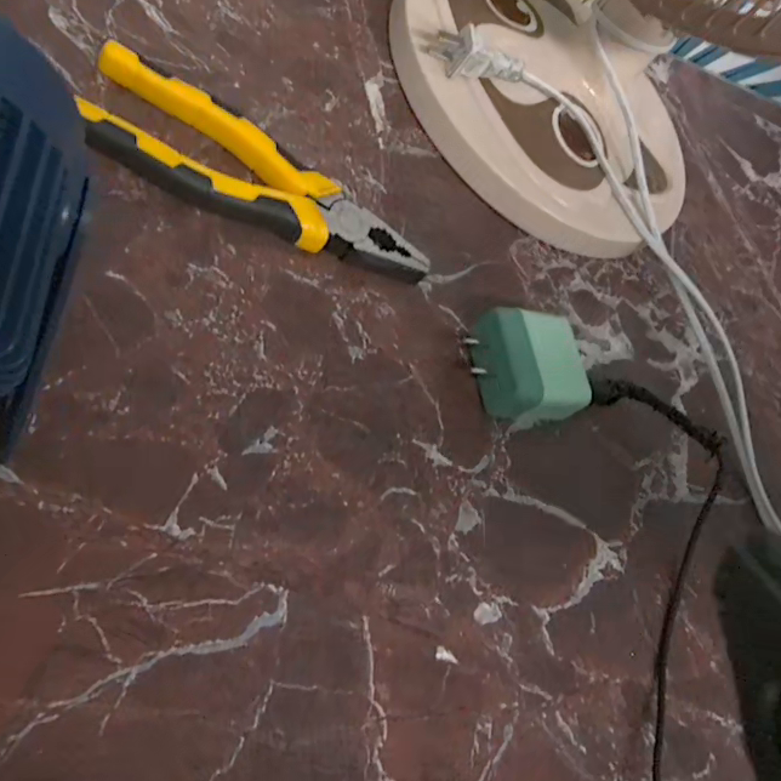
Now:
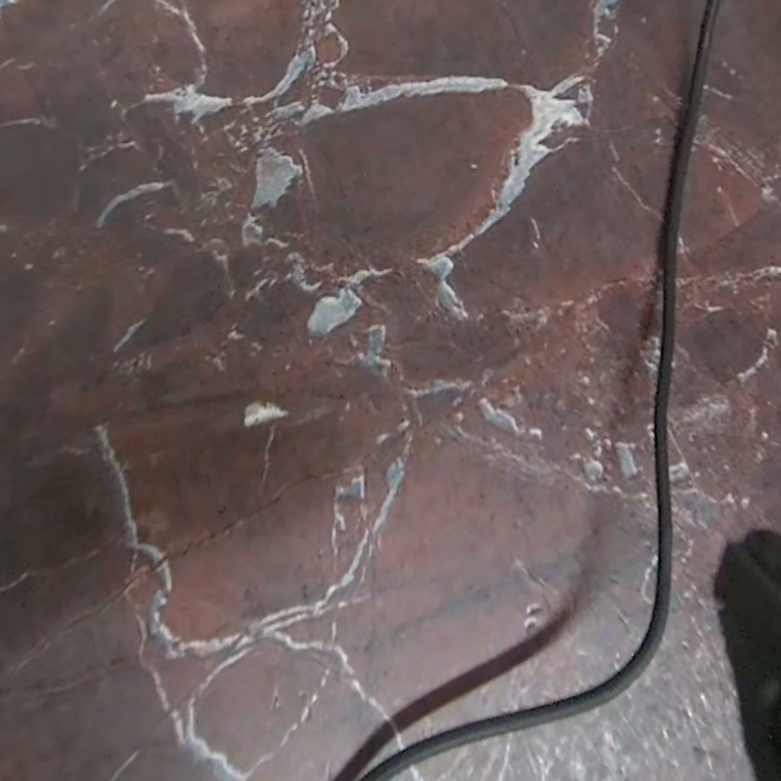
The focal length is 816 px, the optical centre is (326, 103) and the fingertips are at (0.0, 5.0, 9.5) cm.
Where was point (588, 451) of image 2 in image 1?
[609, 778]
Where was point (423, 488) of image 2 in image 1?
[521, 751]
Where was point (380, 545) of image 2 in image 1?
[495, 774]
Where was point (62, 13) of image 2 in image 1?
[381, 375]
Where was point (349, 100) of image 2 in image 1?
[508, 494]
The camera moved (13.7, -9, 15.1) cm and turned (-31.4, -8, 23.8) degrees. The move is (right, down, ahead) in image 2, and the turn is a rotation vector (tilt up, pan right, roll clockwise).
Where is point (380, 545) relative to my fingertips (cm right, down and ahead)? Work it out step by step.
Match in image 1: (495, 774)
Lens distortion: small
Corrected for the turn = (495, 774) rotated by (31.4, 8, -23.8) degrees = (705, 125)
Disparity in y = 125 - 545 = -420 px
Pixels from centre = 125 - 103 = 22 px
Depth = (focal length * move down - pixels from centre * move ahead) / disparity = (816 * (-9) - 22 * 15.1) / (-420) = (-7344 - 332.2) / (-420) = -7676.2 / (-420) = 18.3 cm
Right of the camera: about 1.2 cm
Down from the camera: about 9.3 cm
Offset = (right, down, depth) - fingertips = (1.2, 9.3, 18.3) - (0.0, 5.0, 9.5) = (1.2, 4.3, 8.8) cm
Is that point where the fingertips would close? no
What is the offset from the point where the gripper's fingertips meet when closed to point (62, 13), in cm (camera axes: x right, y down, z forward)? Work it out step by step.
Match in image 1: (381, 375)
Lens distortion: small
Corrected for the turn = (381, 375) rotated by (31.4, 8, -23.8) degrees = (507, -142)
Disparity in x = 507 - 62 = 445 px
Pixels from centre = 507 - 326 = 181 px
Depth = (focal length * move right - pixels from centre * move ahead) / disparity = (816 * 13.7 - 181 * 15.1) / 445 = (11179.2 - 2733.1) / 445 = 8446.1 / 445 = 19.0 cm
Right of the camera = (x - centre x) * depth / focal length = (62 - 326) * 19.0 / 816 = -6.1 cm
Down from the camera = (y - centre y) * depth / focal length = (13 - 103) * 19.0 / 816 = -2.1 cm
Offset = (right, down, depth) - fingertips = (-6.1, -2.1, 19.0) - (0.0, 5.0, 9.5) = (-6.1, -7.1, 9.5) cm
Is that point where the fingertips would close? no
